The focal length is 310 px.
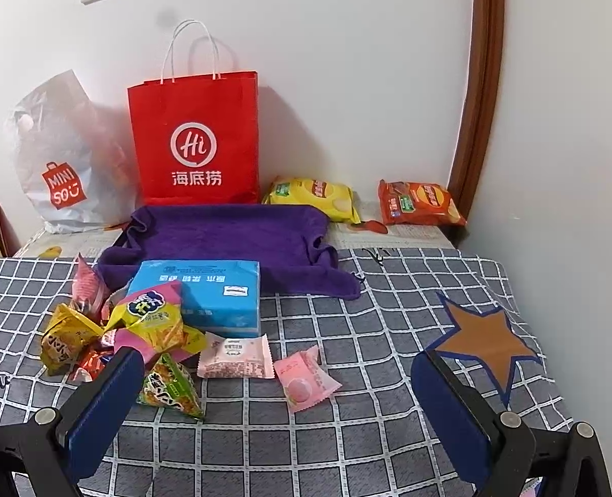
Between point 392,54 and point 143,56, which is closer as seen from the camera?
point 143,56

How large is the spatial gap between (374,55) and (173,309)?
0.578 metres

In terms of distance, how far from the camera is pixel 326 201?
60.5cm

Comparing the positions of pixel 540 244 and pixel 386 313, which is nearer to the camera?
pixel 386 313

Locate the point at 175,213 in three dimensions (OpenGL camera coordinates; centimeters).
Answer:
(-24.3, 6.8, -55.2)

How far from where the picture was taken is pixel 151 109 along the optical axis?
17.83 inches

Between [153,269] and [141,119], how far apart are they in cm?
29.4

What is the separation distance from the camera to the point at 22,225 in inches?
25.07

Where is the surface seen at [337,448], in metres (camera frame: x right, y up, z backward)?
(0.032, -0.179, -0.240)

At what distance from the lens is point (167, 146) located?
1.637ft

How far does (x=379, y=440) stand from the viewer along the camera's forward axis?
247mm

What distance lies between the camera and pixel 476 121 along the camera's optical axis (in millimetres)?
583

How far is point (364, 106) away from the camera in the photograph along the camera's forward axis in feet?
1.953

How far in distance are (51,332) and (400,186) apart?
0.669m

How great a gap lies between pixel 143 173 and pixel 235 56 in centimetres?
28.6

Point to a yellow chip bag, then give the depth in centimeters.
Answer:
[313, 197], 60.6 centimeters

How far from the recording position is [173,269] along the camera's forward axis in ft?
1.148

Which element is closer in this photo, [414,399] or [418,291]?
[414,399]
